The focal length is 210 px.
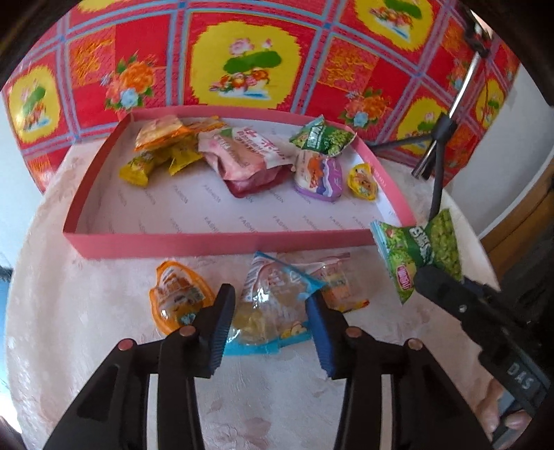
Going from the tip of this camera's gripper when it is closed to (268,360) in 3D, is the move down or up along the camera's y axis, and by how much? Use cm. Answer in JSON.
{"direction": "down", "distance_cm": 3.6}

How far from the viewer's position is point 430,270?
9.5 centimetres

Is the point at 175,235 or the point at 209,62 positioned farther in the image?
the point at 209,62

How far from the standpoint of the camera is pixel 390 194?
19.2cm

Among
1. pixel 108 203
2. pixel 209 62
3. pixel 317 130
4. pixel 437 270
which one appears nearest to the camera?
pixel 437 270

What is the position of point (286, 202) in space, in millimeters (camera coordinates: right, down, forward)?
(16, -28, 177)

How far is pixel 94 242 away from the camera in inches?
3.73

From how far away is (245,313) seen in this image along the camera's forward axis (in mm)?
102

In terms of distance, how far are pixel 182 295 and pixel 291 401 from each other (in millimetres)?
86

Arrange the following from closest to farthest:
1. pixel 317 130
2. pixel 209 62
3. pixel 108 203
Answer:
pixel 108 203, pixel 209 62, pixel 317 130

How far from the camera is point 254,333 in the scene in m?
0.100

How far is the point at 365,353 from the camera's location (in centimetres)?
6.1

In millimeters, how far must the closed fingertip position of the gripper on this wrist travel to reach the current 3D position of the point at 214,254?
41

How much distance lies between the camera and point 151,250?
0.373ft

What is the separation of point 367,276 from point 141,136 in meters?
0.212

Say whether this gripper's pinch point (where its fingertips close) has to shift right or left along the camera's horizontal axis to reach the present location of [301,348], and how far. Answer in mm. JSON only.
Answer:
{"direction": "right", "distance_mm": 20}

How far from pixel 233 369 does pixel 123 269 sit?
0.304 feet

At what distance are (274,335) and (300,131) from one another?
0.737ft

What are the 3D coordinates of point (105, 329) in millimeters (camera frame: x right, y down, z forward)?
(-97, 56, 90)

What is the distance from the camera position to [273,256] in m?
0.143

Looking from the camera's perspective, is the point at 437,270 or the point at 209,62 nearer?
the point at 437,270

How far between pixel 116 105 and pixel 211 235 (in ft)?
0.707

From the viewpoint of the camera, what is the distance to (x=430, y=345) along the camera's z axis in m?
0.125

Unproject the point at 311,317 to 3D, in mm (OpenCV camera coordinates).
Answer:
(21, 40, 96)

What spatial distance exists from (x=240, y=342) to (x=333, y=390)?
0.066 m

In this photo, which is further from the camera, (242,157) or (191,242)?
(242,157)

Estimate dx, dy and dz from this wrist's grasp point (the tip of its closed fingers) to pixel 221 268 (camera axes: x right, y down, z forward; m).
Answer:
(-0.030, -0.014, 0.001)
